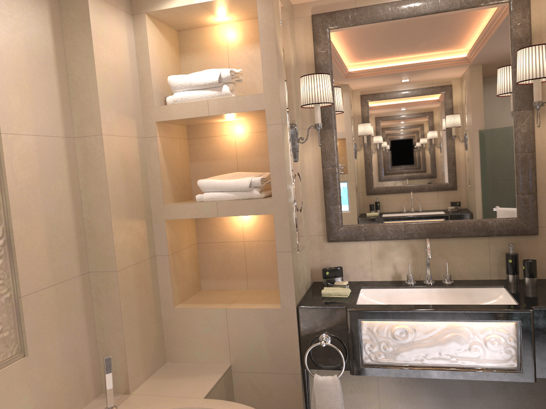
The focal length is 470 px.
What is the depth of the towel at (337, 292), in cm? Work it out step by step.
Edge pixels: (321, 291), (350, 292)
Real size ≈ 15.8 cm
Size in the image = √((350 - 321)² + (292 - 291)²) = 29 px
Depth = focal length × real size / size in the image = 470 × 15.8 / 29 = 256.1 cm
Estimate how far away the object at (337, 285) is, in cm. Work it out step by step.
Edge pixels: (326, 284), (349, 284)
Real size ≈ 12.4 cm
Size in the image = 349 - 326 = 23 px
Depth = focal length × real size / size in the image = 470 × 12.4 / 23 = 253.4 cm
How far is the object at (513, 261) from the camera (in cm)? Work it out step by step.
Edge pixels: (511, 243), (512, 284)
Real size ≈ 21.5 cm
Size in the image = √((512 - 511)² + (284 - 243)²) = 41 px
Depth = focal length × real size / size in the image = 470 × 21.5 / 41 = 246.5 cm
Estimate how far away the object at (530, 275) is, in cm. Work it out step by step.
Edge pixels: (529, 259), (530, 287)
Real size ≈ 14.6 cm
Size in the image = √((530 - 529)² + (287 - 259)²) = 28 px
Depth = focal length × real size / size in the image = 470 × 14.6 / 28 = 245.1 cm
